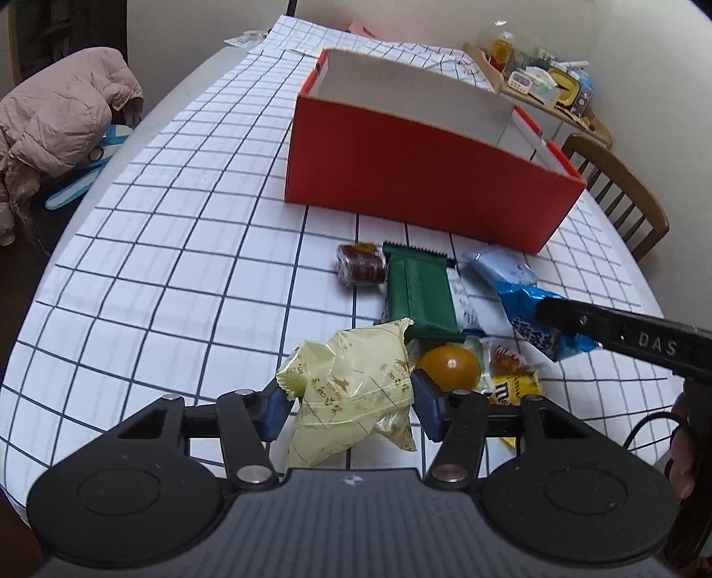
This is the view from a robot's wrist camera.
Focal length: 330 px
Which way must the yellow candy bag at (x=516, y=387) move to reach the white checked cloth at (x=177, y=248), left or right?
Answer:
Left.
Relative to the white checked cloth at (x=177, y=248), tell me if the green bar is right or left in the image.
Answer:
Right.
Relative to the camera, is the green bar closer or farther than the pale yellow snack packet?
Answer:
Farther.
If the white checked cloth at (x=177, y=248) had to go to where the orange ball-shaped sweet at (x=450, y=366) is, what would the move be in the camera's left/right, up/down and forward/back directions? [centimeters]
Answer:
Right by 20.0 cm; down by 8.1 cm; back by 4.6 cm.
If the robot picked up the yellow candy bag at (x=516, y=387), would it need to carry it left or right to reach the pale yellow snack packet?
Answer:
Left.
If the robot picked up the brown wrapped snack and carried it to the pale yellow snack packet, would that object end up farther from the camera or closer to it than where it started?
Answer:
Closer.
In this gripper camera view, is the brown wrapped snack narrow enough to fit between fingers that open to 8.2 cm? Yes or no?
Answer:
Yes.
To be at the pale yellow snack packet, must the yellow candy bag at (x=516, y=387) go farther from the camera or closer to it?
Answer:
Closer.
